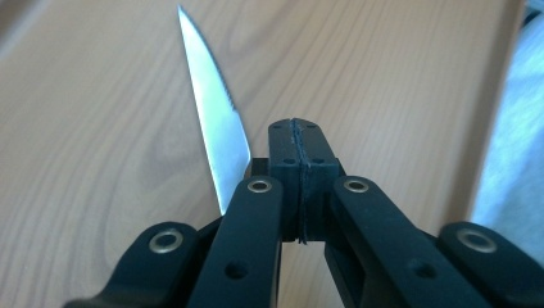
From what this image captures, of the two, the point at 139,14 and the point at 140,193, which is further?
the point at 139,14

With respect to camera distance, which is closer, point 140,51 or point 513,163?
point 140,51

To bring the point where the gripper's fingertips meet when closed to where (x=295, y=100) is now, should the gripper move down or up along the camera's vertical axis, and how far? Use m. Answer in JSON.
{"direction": "up", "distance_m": 0.032}

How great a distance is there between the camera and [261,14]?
167mm

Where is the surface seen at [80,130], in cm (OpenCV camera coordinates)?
(-10.1, -1.3, 14.5)

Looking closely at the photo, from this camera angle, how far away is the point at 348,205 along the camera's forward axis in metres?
0.067

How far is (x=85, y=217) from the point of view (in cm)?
13.5

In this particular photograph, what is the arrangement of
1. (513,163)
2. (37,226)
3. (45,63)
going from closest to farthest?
(37,226) → (45,63) → (513,163)

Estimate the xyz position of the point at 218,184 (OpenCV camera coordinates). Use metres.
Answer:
(-0.027, 0.015, 0.141)

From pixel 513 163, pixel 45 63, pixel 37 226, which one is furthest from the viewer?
pixel 513 163

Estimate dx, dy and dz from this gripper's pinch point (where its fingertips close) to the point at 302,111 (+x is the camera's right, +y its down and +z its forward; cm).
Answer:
(0.7, -2.6, 4.2)

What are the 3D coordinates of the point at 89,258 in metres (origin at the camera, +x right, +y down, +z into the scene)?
(-0.086, 0.049, 0.131)

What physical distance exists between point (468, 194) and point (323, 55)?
10.7cm

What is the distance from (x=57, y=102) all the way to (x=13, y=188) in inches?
1.88

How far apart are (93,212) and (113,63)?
82mm

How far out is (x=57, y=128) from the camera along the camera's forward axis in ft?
0.475

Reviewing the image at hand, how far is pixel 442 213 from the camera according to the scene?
14.3 cm

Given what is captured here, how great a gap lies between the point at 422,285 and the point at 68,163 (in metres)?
0.161

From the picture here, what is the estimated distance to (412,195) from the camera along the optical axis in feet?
0.476

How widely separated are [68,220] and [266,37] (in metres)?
0.141

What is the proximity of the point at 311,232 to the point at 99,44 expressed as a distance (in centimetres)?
15.8

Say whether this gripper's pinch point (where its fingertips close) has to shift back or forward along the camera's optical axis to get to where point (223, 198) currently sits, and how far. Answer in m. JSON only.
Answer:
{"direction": "forward", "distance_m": 0.027}

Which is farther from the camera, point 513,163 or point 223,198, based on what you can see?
point 513,163

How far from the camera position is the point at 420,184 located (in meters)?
0.147

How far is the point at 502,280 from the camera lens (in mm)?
50

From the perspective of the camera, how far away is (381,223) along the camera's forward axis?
0.201 ft

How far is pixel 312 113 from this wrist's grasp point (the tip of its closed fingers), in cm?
5.0
